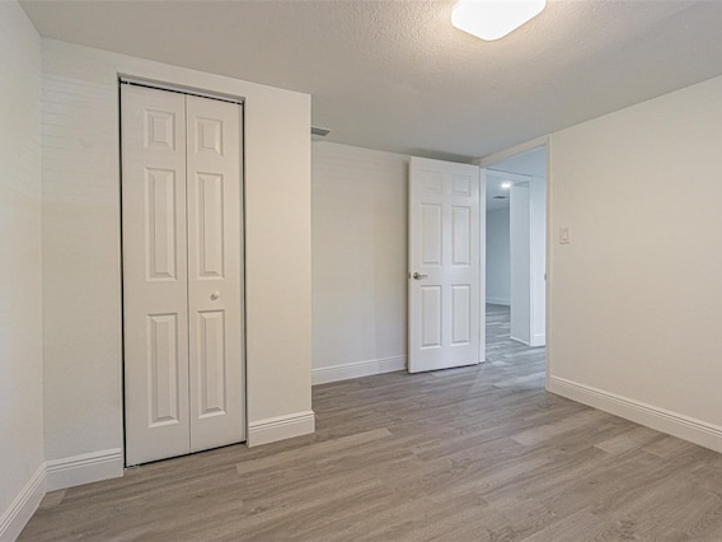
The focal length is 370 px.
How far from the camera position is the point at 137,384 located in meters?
1.96

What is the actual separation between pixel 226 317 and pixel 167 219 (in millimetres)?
625

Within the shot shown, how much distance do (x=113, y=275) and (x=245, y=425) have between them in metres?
1.10

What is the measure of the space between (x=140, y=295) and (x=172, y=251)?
279 millimetres

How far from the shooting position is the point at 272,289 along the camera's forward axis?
224 cm

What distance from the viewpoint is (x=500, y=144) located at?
331 centimetres

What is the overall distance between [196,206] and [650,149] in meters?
2.83

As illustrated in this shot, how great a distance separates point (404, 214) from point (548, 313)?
1589 millimetres

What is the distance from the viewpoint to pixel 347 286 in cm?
342

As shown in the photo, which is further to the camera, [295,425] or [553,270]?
[553,270]

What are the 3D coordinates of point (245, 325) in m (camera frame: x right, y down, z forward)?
(-0.67, 0.32, 2.19)

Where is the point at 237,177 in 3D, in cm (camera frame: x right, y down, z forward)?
(-72, -54, 216)

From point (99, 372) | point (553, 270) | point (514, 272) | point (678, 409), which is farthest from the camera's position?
point (514, 272)

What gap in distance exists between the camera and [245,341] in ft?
7.21

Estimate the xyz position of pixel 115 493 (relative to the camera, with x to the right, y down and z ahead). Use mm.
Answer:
(-1139, 1029, 1744)

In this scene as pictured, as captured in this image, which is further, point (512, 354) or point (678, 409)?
point (512, 354)

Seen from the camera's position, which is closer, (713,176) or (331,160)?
(713,176)

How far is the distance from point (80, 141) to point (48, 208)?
350 millimetres

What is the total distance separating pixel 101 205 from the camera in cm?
185

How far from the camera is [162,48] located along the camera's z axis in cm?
183

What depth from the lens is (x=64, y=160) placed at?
5.86 feet

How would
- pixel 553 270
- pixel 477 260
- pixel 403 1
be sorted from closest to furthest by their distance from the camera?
1. pixel 403 1
2. pixel 553 270
3. pixel 477 260

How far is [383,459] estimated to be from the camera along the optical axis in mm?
1999
